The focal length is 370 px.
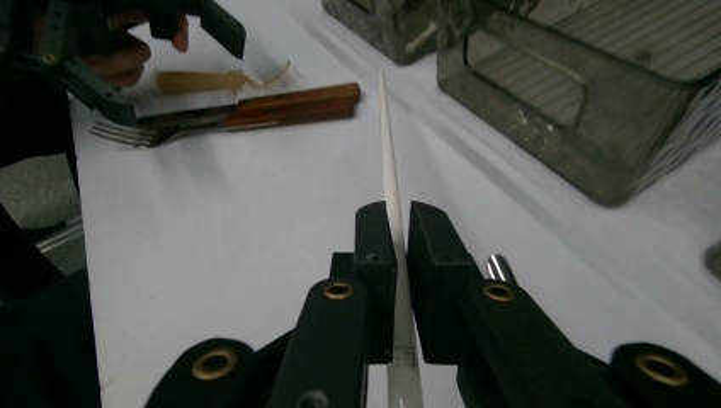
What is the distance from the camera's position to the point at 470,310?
6.5 centimetres

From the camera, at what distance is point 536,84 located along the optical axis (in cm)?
21.5

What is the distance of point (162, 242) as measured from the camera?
9.03 inches

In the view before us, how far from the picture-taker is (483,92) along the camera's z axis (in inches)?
9.12

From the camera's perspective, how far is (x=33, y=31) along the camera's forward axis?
0.719ft

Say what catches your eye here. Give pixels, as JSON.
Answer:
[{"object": "fork", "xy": [128, 131]}, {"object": "white chopstick", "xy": [388, 145]}]

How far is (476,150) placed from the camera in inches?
9.12

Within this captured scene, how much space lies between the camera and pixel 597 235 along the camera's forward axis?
18.3 cm

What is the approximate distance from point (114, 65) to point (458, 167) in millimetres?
262

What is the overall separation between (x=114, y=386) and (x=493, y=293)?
194 mm

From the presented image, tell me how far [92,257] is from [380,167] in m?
0.190

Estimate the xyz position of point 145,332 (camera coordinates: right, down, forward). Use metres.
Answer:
(-0.113, 0.067, 0.193)

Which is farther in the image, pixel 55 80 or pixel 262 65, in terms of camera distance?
pixel 262 65

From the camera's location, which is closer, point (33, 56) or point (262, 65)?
point (33, 56)

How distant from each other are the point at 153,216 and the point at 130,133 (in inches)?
3.95

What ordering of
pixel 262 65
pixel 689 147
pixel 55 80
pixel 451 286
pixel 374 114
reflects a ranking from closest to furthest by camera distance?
pixel 451 286 < pixel 689 147 < pixel 55 80 < pixel 374 114 < pixel 262 65

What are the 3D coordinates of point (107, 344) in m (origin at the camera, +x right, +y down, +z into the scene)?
(-0.132, 0.074, 0.192)

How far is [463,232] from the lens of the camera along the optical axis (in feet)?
0.647
